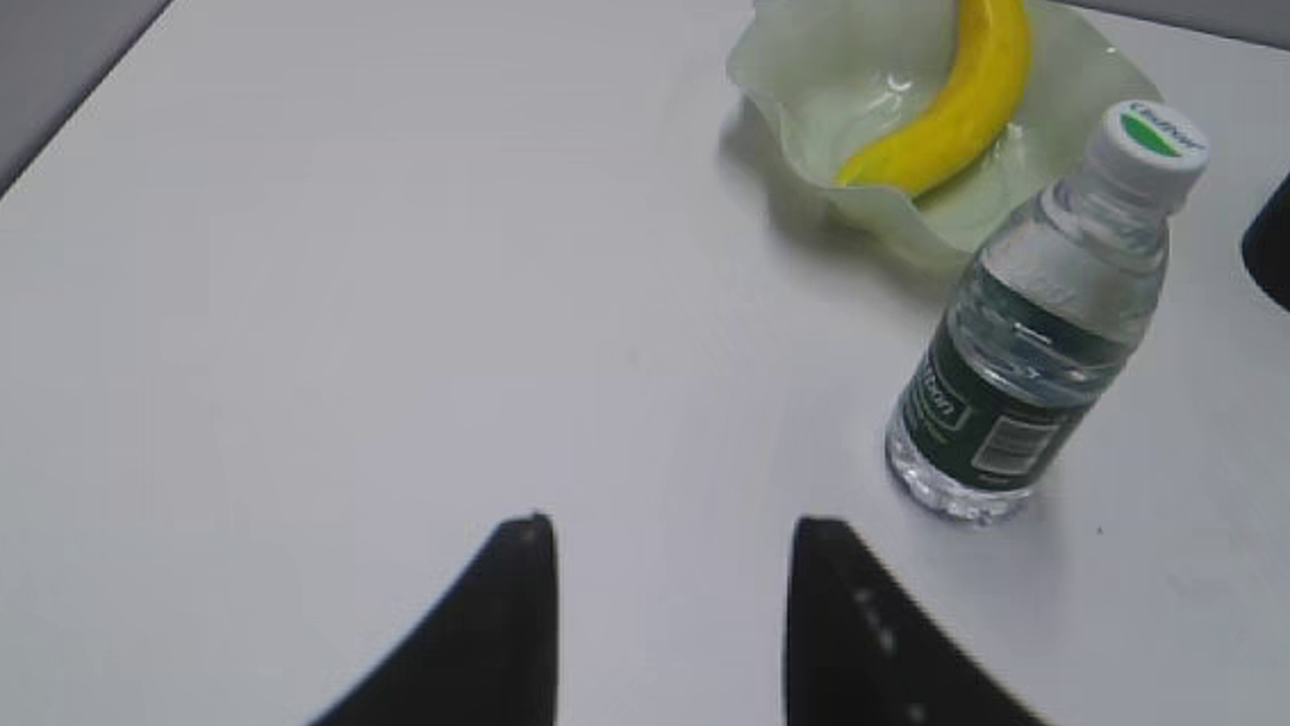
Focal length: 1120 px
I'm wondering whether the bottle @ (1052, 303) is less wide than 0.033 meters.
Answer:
No
